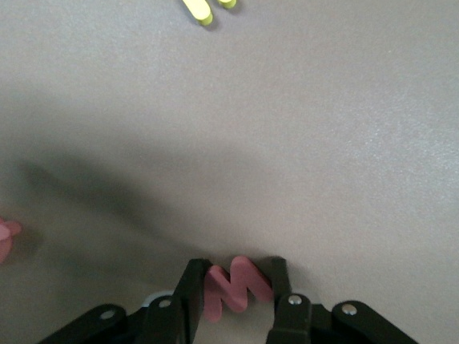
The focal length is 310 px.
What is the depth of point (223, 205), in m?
0.16
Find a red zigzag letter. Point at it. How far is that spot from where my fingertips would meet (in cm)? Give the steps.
Where the fingertips would meet: pixel (237, 273), depth: about 16.4 cm
Red zigzag letter: pixel (237, 285), depth: about 15.2 cm
Ahead = object depth - fingertip depth = 15.2 - 16.4 = -1.2 cm
Right of the fingertips: about 0.1 cm
Down from the fingertips: about 0.1 cm
Straight-line distance = sqrt(ahead^2 + right^2 + down^2) = sqrt((-1.2)^2 + 0.1^2 + 0.1^2) = 1.2 cm
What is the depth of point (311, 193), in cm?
15.6
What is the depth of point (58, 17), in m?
0.16
